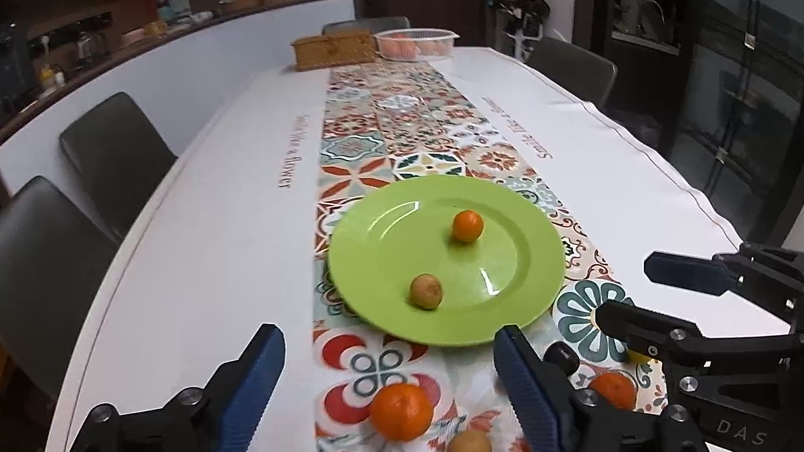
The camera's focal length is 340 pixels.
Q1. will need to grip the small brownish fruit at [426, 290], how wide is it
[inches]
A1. 1.0 inches

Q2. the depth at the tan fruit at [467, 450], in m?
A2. 0.171 metres

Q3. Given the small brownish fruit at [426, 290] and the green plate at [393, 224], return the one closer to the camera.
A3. the small brownish fruit

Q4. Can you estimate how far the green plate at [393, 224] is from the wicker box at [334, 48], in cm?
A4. 83.5 centimetres

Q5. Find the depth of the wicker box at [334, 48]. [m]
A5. 0.930 metres

